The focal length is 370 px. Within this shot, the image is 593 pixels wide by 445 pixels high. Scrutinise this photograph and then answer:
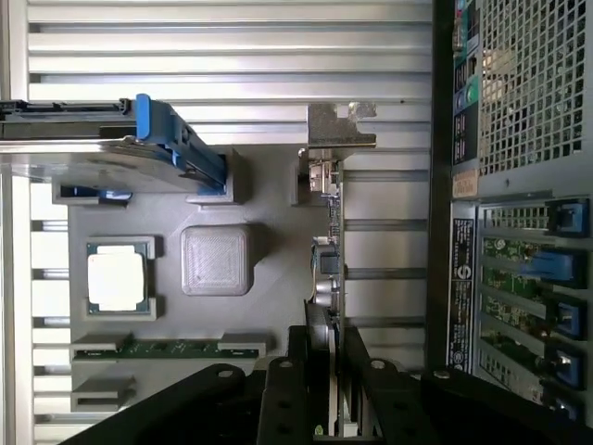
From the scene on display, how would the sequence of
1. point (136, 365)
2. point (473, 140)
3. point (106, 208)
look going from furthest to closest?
point (106, 208)
point (136, 365)
point (473, 140)

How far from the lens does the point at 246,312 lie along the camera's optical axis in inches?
11.37

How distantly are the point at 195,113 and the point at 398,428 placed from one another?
278mm

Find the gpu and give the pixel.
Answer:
[330,233]

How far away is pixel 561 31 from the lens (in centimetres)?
16.0

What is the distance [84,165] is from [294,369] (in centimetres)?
13.7

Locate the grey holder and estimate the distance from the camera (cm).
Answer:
(270, 311), 28.9 cm

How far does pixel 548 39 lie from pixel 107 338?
32.9cm

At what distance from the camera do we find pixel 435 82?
274 millimetres

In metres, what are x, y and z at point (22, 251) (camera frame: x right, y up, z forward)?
(-0.225, -0.020, 0.296)

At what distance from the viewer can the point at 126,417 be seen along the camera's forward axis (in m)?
0.080

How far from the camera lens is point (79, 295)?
0.943ft

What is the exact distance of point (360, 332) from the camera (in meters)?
0.295

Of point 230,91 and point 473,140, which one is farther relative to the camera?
point 230,91

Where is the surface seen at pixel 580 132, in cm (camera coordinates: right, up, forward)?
(11.9, 4.0, 15.1)

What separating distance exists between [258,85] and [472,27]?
0.522ft

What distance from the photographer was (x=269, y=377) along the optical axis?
98mm

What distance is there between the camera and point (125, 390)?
27.7cm

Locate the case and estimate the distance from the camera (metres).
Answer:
[518,92], 0.193 metres

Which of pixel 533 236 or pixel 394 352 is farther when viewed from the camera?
pixel 394 352
